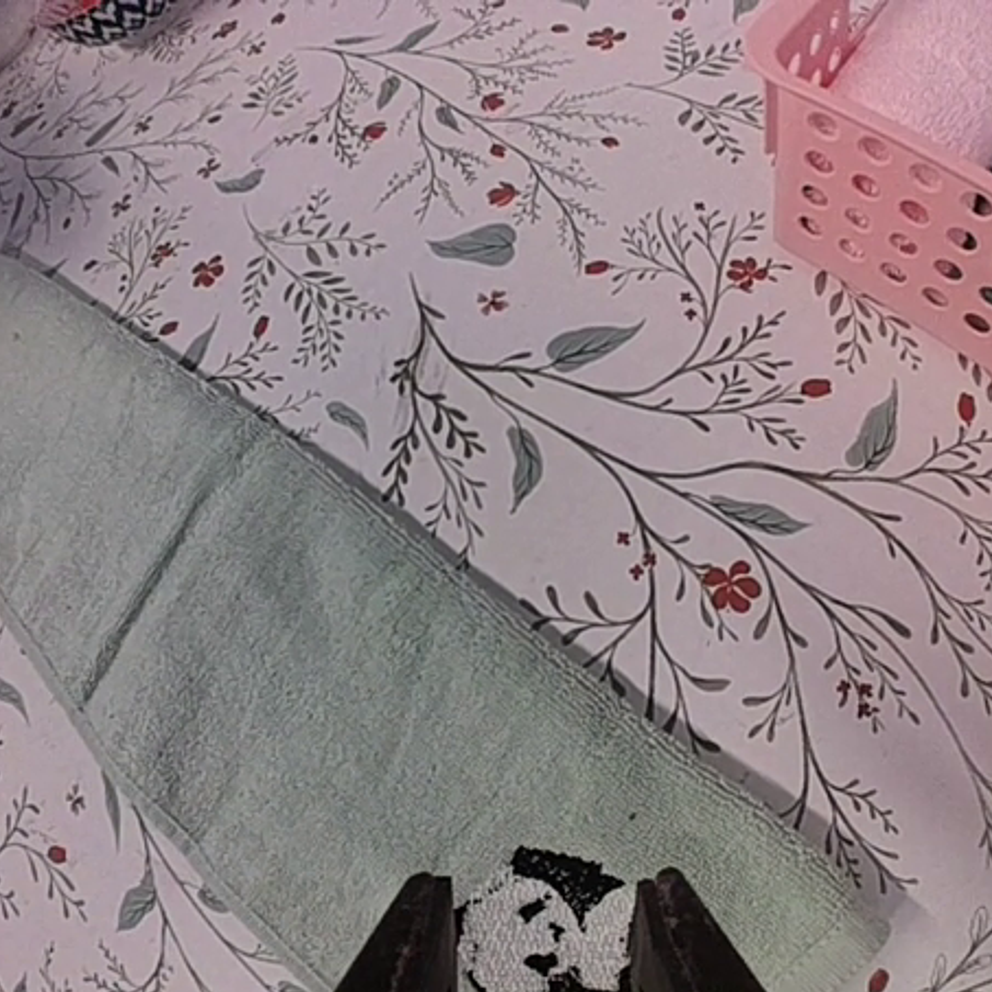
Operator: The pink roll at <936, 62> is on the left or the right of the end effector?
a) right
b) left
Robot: a
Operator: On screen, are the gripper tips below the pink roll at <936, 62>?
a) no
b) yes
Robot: b
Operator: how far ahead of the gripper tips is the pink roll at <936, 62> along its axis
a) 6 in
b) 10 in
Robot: a
